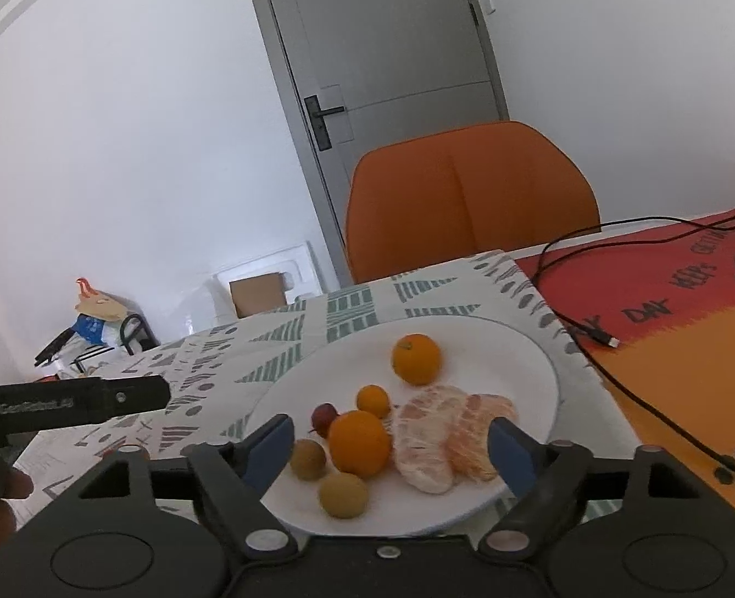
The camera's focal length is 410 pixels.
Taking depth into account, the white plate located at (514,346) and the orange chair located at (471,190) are 55.0 centimeters apart.
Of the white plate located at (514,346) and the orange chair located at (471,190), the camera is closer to the white plate.
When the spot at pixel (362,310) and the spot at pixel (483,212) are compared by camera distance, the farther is the spot at pixel (483,212).
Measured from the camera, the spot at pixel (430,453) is 22.2 centimeters away.
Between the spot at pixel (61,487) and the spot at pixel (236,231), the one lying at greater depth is the spot at pixel (236,231).
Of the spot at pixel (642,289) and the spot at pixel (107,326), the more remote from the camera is the spot at pixel (107,326).
